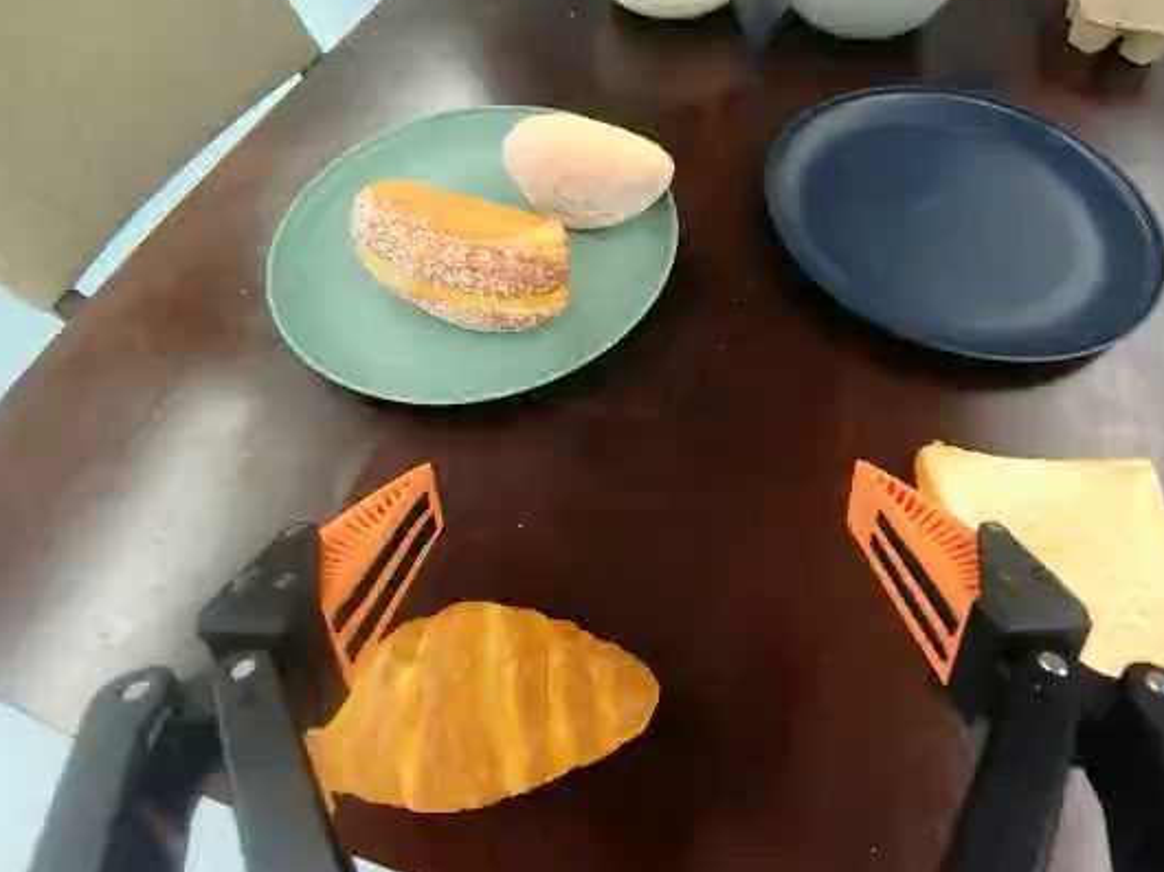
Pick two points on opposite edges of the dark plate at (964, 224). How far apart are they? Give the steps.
Actual size ≈ 25.8 cm
Edges: (768, 162), (1163, 288)
Size in the image = √((1163 − 768)² + (288 − 162)²) = 415 px
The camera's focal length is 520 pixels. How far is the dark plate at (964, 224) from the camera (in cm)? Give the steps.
Distance from the camera = focal length × actual size / size in the image = 520 × 25.8 / 415 = 32.3 cm
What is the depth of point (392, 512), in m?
0.150
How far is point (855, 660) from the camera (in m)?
0.227
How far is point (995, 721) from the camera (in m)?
0.094
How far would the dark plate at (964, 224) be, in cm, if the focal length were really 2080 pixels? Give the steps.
Distance from the camera = focal length × actual size / size in the image = 2080 × 25.8 / 415 = 129.3 cm
